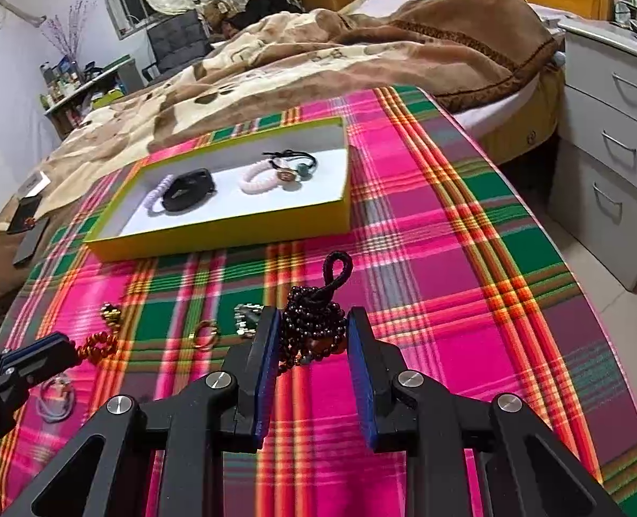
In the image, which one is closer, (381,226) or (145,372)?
(145,372)

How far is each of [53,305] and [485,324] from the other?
0.414 metres

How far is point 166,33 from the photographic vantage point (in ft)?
6.226

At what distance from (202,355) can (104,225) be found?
0.746ft

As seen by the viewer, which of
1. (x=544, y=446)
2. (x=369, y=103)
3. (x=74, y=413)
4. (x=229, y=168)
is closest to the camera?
(x=544, y=446)

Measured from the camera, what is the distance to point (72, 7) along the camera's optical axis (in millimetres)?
1489

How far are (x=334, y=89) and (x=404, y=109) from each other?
333 millimetres

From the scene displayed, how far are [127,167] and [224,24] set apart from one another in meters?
2.153

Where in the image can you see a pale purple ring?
(55, 402)

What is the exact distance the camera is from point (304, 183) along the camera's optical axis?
12.23 inches

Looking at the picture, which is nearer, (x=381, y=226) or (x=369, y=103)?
(x=381, y=226)

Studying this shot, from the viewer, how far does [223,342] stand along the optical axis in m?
0.210

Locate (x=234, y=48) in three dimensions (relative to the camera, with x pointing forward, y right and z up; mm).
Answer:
(1195, -367, 915)

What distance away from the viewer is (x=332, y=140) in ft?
1.125

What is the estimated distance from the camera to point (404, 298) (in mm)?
201

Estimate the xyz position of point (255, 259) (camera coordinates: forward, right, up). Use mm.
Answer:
(257, -49, -1)

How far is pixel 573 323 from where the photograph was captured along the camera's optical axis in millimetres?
152

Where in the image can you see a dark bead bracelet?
(315,322)

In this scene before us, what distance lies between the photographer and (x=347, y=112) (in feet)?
1.349
